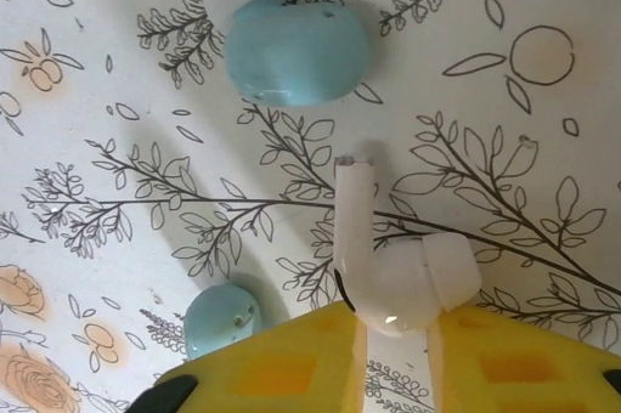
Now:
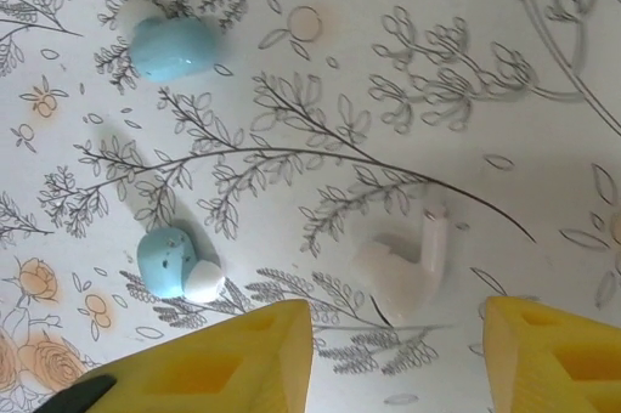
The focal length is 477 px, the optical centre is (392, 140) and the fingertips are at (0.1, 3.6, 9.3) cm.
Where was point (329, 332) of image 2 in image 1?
out of view
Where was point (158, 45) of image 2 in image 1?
[282, 57]
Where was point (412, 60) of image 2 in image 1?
out of view
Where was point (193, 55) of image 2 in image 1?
[336, 80]
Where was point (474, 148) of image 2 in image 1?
out of view
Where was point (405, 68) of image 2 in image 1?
out of view
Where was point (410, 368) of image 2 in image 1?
out of view
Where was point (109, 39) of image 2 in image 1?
out of view
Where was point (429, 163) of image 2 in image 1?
out of view
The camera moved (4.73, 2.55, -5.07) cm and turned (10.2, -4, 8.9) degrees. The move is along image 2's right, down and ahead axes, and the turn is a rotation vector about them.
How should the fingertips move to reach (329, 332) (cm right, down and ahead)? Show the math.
In image 1: out of view, so can't triangulate
Depth ~ 14.2 cm
Right of the camera = (x - centre x) * depth / focal length = (329 - 392) * 14.2 / 477 = -1.9 cm
Down from the camera = (y - centre y) * depth / focal length = (332 - 140) * 14.2 / 477 = 5.7 cm
Offset = (right, down, depth) - fingertips = (-1.9, 5.7, 14.2) - (0.1, 3.6, 9.3) = (-2.0, 2.1, 4.9) cm
If I closed now, would that point be between the fingertips? no
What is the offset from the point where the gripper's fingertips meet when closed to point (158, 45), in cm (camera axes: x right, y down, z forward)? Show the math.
In image 1: (282, 57)
Lens distortion: small
Without the rotation = (282, 57) rotated by (-10.2, 4, -8.9) degrees = (313, 158)
Shift in x = 313 - 158 = 155 px
Pixels from centre = 313 - 392 = -79 px
Depth = (focal length * move right - pixels from centre * move ahead) / shift = (477 * 4.73 - (-79) * (-5.07)) / 155 = (2256.21 - 400.53) / 155 = 1855.68 / 155 = 12.0 cm
Right of the camera = (x - centre x) * depth / focal length = (158 - 392) * 12.0 / 477 = -5.9 cm
Down from the camera = (y - centre y) * depth / focal length = (45 - 140) * 12.0 / 477 = -2.4 cm
Offset = (right, down, depth) - fingertips = (-5.9, -2.4, 12.0) - (0.1, 3.6, 9.3) = (-6.0, -6.0, 2.7) cm
If I closed now, would that point be between the fingertips? no
